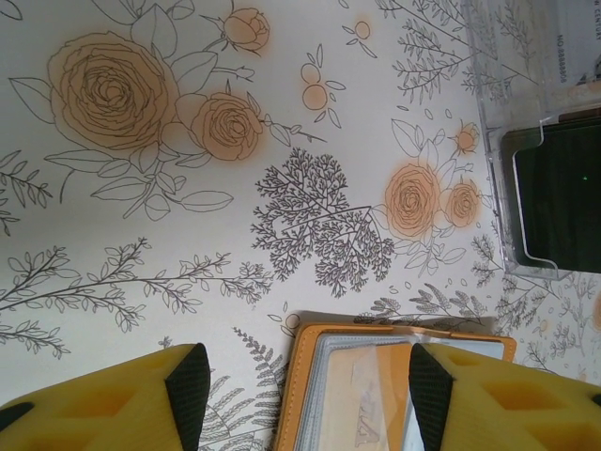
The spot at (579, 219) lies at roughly 20.9 cm from the camera.
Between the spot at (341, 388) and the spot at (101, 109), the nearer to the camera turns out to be the spot at (101, 109).
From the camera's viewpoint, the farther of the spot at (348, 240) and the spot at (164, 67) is the spot at (348, 240).
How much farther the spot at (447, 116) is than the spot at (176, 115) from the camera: 6.8 cm.
